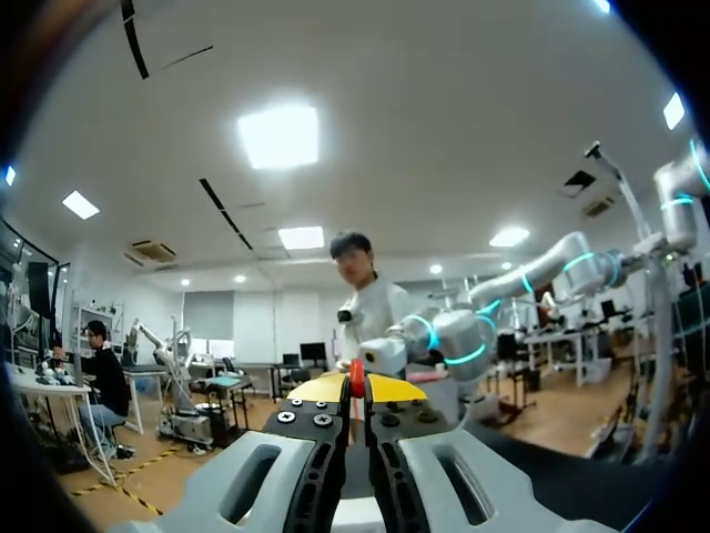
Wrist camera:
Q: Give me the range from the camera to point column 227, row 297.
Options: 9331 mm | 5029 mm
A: 5029 mm
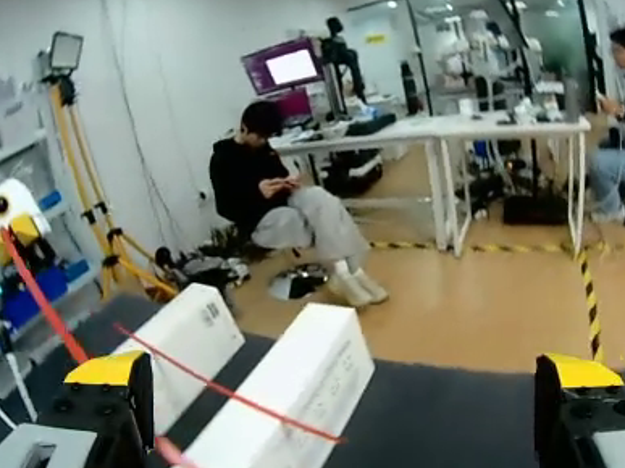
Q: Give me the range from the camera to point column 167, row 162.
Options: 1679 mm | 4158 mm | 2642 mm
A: 2642 mm
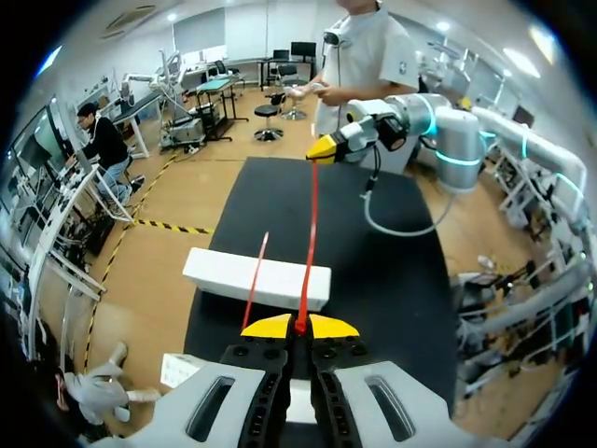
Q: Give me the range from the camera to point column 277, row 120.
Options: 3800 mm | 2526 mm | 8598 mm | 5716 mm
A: 2526 mm
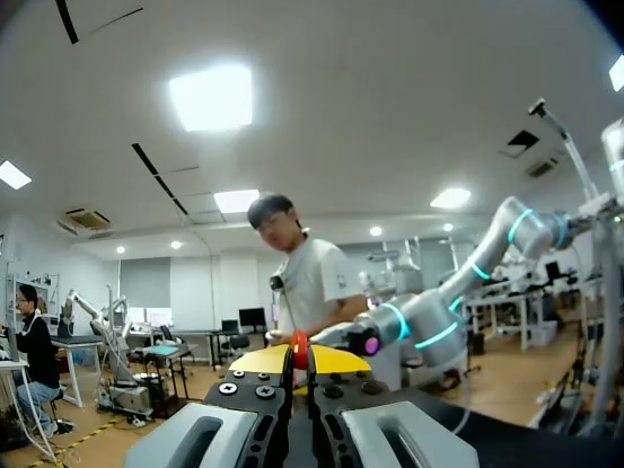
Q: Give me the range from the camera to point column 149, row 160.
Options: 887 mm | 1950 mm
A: 1950 mm
